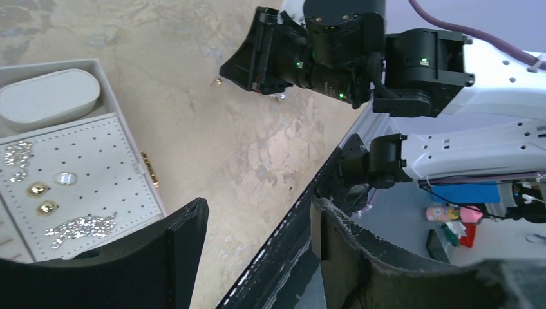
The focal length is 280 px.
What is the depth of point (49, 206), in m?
0.217
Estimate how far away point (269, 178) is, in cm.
46.6
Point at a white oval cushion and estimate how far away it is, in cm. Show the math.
Pixel: (48, 100)
Opposite edges: (43, 75), (54, 124)
Apparent span = √((54 - 43)² + (124 - 75)²) = 50 px
Physical span ≈ 4.0 cm
Depth = focal length · physical span / apparent span = 280 · 4.0 / 50 = 22.4 cm
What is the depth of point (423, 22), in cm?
59.2
